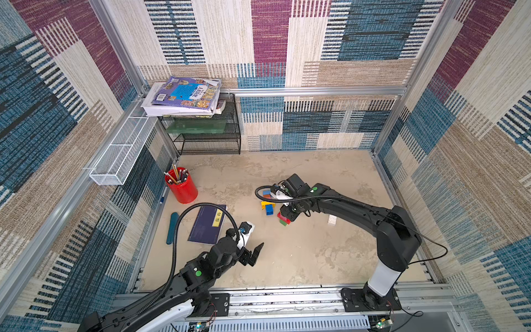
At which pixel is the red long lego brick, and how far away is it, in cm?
(288, 222), 92.4 cm
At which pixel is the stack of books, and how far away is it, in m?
(177, 97), 0.806 m
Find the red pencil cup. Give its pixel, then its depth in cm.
(178, 179), 97.0 cm
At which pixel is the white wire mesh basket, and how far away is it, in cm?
(118, 159), 73.7 cm
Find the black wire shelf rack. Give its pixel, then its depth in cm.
(218, 134), 117.5 cm
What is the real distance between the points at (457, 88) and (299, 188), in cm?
65.0
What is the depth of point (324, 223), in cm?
94.6
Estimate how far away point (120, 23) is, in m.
0.756
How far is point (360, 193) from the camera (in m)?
1.052
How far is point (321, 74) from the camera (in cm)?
92.4
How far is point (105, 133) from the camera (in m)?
0.744
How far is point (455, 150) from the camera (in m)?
0.742
